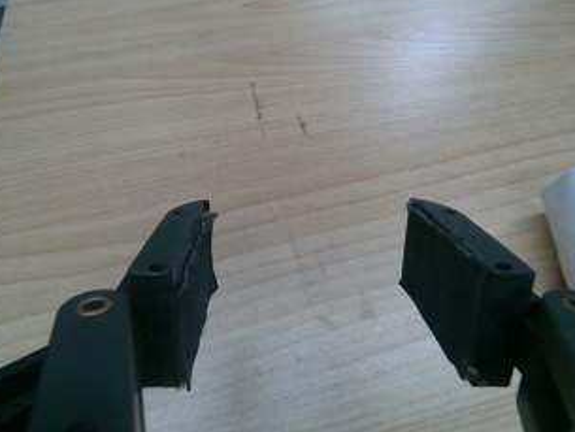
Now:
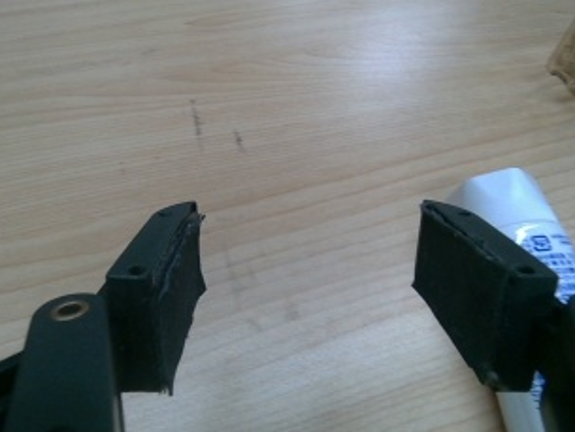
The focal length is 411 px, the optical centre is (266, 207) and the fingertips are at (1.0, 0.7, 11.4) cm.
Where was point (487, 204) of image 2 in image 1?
out of view
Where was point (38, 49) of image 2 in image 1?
[94, 32]
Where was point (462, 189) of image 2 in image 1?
[566, 180]
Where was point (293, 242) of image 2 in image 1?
[365, 234]
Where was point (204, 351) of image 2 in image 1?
[273, 348]
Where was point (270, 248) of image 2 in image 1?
[341, 239]
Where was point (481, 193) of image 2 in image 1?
out of view
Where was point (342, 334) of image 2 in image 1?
[424, 336]
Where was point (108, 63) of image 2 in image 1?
[164, 45]
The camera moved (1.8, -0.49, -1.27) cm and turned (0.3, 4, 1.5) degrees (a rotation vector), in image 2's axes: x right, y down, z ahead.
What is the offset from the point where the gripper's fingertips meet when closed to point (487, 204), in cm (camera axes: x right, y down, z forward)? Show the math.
Same point in image 1: out of view, so can't triangulate
Estimated depth ≈ 16.3 cm
Right of the camera = (x - centre x) * depth / focal length = (487 - 266) * 16.3 / 411 = 8.8 cm
Down from the camera = (y - centre y) * depth / focal length = (204 - 207) * 16.3 / 411 = -0.1 cm
Offset = (right, down, depth) - fingertips = (8.8, -0.1, 16.3) - (1.0, 0.7, 11.4) = (7.8, -0.8, 4.9) cm
Between the fingers? no
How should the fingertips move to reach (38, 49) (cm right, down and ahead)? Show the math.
Same point in image 1: (94, 32)
Lens distortion: small
Without the rotation = (94, 32) rotated by (-0.3, -4, -1.5) degrees = (55, 34)
Disparity in x = 55 - 38 = 17 px
Pixels from centre = 55 - 266 = -211 px
Depth = (focal length * move right - pixels from centre * move ahead) / disparity = (411 * 1.8 - (-211) * (-1.27)) / 17 = (739.8 - 267.97) / 17 = 471.83 / 17 = 27.8 cm
Right of the camera ≈ -15.6 cm
Down from the camera ≈ -10.8 cm
Offset = (right, down, depth) - fingertips = (-15.6, -10.8, 27.8) - (1.0, 0.7, 11.4) = (-16.6, -11.5, 16.4) cm
Between the fingers? no
